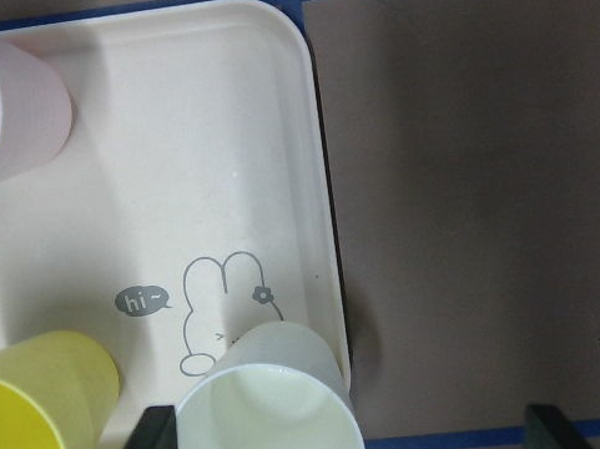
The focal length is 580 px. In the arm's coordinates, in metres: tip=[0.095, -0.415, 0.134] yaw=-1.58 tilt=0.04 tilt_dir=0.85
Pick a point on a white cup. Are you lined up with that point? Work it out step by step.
White cup: at (271, 438)
Where the gripper would land: (346, 301)
Gap right in the image ≈ -0.039 m
Gap up in the image ≈ -0.069 m
Image right, in the arm's axes = (cos(yaw), sin(yaw)) = (cos(-1.58), sin(-1.58)) = (-0.009, -1.000)
Image up, in the arm's axes = (-sin(yaw), cos(yaw)) = (1.000, -0.009)
Move = gap right × image right + gap up × image up = -0.039 × (-0.009, -1.000) + (-0.069) × (1.000, -0.009) = (-0.069, 0.040) m
Goal = tip + move = (0.095, -0.415) + (-0.069, 0.040) = (0.026, -0.375) m
Length of the move = √((-0.069)² + 0.040²) = 0.080 m
Lined up (within 0.02 m)? 0.080 ≥ 0.02, so no
